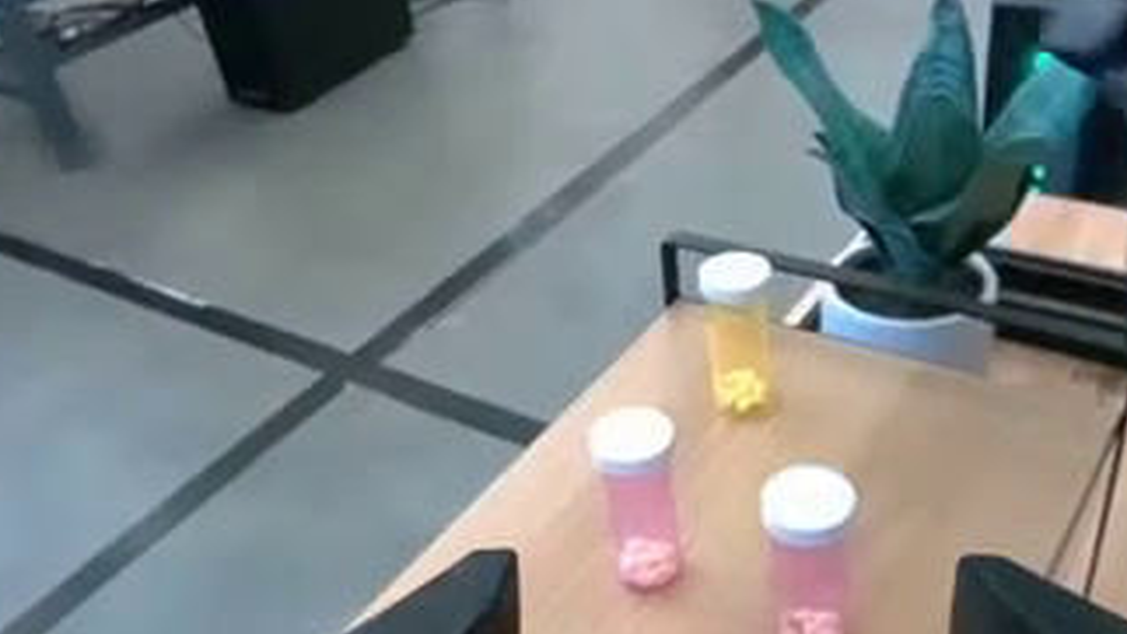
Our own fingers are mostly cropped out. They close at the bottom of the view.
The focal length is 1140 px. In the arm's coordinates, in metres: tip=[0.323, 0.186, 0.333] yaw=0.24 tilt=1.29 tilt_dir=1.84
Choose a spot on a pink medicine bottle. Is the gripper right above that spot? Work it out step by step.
Pink medicine bottle: at (635, 436)
Going straight down, the gripper lands: below the image
Error right in the image ≈ -0.032 m
Error up in the image ≈ 0.203 m
Image right, in the arm's axes = (cos(yaw), sin(yaw)) = (cos(0.24), sin(0.24)) = (0.971, 0.238)
Image up, in the arm's axes = (-sin(yaw), cos(yaw)) = (-0.238, 0.971)
Move = error right · image right + error up · image up = -0.032 · (0.971, 0.238) + 0.203 · (-0.238, 0.971) = (-0.079, 0.189) m
Target = tip + move = (0.323, 0.186) + (-0.079, 0.189) = (0.244, 0.375) m
Length of the move = √((-0.079)² + 0.189²) = 0.205 m
Lined up (within 0.02 m)? 0.205 ≥ 0.02, so no
